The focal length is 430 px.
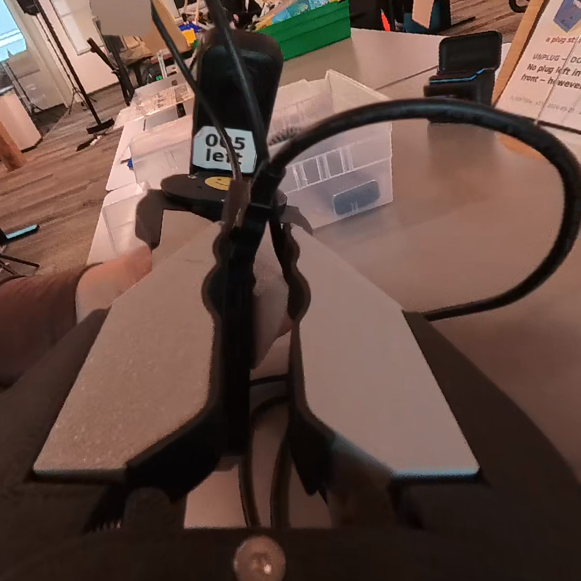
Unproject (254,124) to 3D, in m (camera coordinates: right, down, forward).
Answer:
(-0.014, -0.058, 0.145)

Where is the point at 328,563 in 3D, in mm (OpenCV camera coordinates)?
(4, 31, 52)

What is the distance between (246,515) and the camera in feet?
0.771

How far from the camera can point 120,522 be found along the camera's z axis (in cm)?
6.2

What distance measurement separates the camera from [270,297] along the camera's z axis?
162 mm

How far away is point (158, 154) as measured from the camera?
0.560 m

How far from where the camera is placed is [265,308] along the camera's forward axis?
6.17 inches

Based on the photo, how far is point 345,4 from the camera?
1.163m

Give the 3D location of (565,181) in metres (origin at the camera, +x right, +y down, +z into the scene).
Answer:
(0.073, -0.030, 0.121)

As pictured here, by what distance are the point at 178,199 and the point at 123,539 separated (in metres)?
0.195

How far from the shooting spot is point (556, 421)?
239mm

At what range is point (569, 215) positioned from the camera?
0.427ft

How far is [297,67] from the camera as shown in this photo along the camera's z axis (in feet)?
3.626
